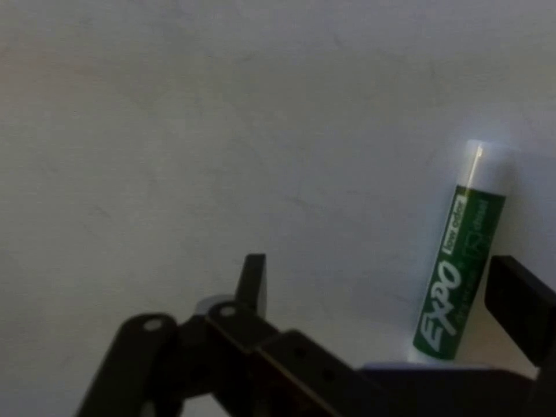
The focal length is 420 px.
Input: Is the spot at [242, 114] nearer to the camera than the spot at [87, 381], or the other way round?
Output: The spot at [242, 114].
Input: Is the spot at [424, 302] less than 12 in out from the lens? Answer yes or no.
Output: Yes
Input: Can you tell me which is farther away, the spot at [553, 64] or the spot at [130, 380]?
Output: The spot at [553, 64], by depth.
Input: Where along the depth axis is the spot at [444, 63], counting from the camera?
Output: The depth is 6.0 in.
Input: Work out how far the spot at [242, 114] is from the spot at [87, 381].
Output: It comes to 5.6 in.
